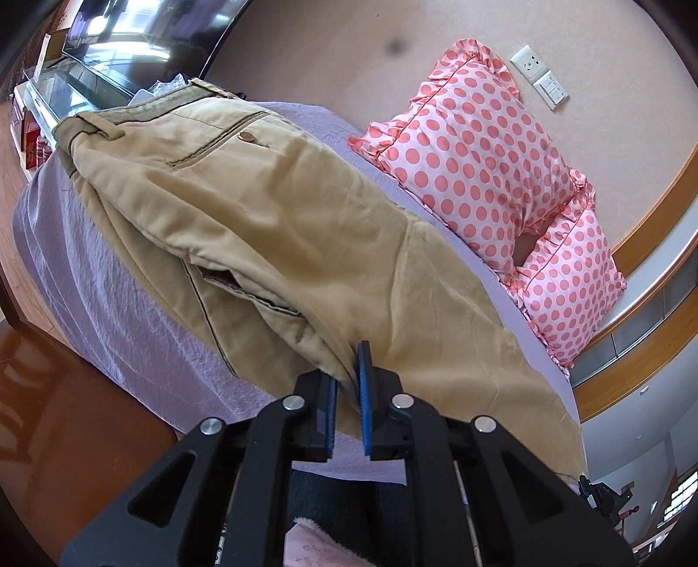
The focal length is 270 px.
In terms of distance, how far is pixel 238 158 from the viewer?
0.454 ft

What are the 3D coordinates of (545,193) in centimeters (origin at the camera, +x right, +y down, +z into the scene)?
(46.5, -21.6, 48.2)

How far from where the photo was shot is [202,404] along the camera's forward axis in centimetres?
19.6

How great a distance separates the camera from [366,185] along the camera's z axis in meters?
0.218

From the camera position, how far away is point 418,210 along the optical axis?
413mm

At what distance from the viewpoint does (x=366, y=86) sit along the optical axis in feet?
1.689

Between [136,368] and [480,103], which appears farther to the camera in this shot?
[480,103]

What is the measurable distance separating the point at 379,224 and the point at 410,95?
51.4 cm

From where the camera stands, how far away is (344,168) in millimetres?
207

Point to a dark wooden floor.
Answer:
[66,436]

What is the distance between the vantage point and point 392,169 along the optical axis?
1.418 feet

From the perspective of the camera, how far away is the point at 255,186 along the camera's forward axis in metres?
0.135

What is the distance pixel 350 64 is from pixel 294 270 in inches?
24.91

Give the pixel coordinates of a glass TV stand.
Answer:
[79, 79]

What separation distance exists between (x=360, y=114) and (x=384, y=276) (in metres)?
0.551

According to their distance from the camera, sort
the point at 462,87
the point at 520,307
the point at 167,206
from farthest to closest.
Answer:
the point at 520,307
the point at 462,87
the point at 167,206

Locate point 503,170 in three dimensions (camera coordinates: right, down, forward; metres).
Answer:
(0.325, -0.241, 0.459)

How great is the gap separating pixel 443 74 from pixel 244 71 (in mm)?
515

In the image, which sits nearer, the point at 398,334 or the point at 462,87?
the point at 398,334
